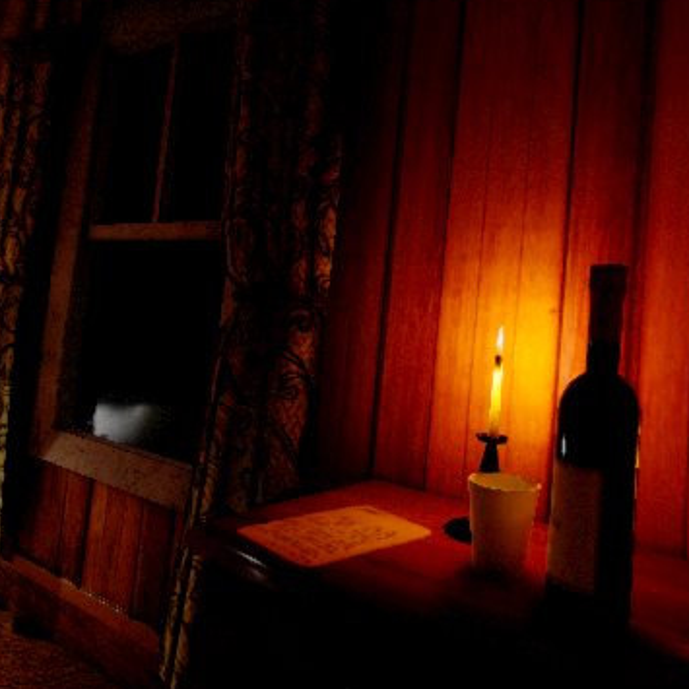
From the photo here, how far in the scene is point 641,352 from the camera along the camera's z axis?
3.74 feet

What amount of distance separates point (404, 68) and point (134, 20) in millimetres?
1274

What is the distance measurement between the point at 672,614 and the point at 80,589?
204 centimetres

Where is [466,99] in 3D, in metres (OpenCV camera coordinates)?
(0.29, -0.58, 1.40)

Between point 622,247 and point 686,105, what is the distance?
0.98 feet

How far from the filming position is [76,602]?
2351 mm

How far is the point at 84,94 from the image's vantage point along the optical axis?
2.46 meters

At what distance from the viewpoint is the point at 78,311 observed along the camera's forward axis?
2.49m

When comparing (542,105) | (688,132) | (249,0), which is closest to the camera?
(688,132)

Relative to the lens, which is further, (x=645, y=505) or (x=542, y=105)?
(x=542, y=105)

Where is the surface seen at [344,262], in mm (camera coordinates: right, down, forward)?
(8, -220, 1632)

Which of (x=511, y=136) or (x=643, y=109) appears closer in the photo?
(x=643, y=109)

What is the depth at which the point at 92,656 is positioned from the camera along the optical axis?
2.27 meters

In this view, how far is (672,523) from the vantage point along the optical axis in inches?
43.5

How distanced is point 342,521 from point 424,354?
1.47ft

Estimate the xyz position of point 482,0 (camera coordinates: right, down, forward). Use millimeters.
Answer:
(330, -822, 1379)

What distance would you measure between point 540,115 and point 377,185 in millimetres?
457

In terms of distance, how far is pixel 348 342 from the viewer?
161cm

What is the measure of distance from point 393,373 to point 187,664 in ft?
2.93

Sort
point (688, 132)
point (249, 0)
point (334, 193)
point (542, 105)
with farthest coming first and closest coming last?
point (249, 0)
point (334, 193)
point (542, 105)
point (688, 132)

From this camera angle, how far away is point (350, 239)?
5.32 ft

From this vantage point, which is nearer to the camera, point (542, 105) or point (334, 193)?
point (542, 105)

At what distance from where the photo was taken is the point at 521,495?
36.7 inches
